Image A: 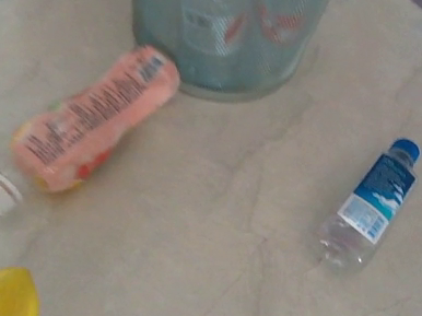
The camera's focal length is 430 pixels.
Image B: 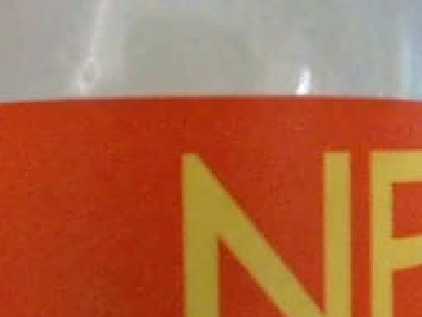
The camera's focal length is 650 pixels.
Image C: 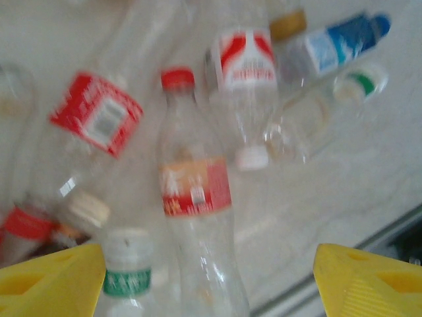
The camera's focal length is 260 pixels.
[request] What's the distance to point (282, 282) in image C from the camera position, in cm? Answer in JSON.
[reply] {"result_cm": 29.6}
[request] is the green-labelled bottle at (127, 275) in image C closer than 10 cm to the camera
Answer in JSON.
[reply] {"result": false}
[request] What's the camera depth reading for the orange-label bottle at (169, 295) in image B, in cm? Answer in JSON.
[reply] {"result_cm": 4.5}
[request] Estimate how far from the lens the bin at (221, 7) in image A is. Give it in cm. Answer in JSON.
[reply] {"result_cm": 38.1}
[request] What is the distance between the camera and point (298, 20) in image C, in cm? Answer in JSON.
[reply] {"result_cm": 27.5}
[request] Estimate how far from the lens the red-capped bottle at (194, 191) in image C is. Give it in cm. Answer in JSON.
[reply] {"result_cm": 20.7}
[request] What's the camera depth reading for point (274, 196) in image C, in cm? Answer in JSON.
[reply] {"result_cm": 29.9}
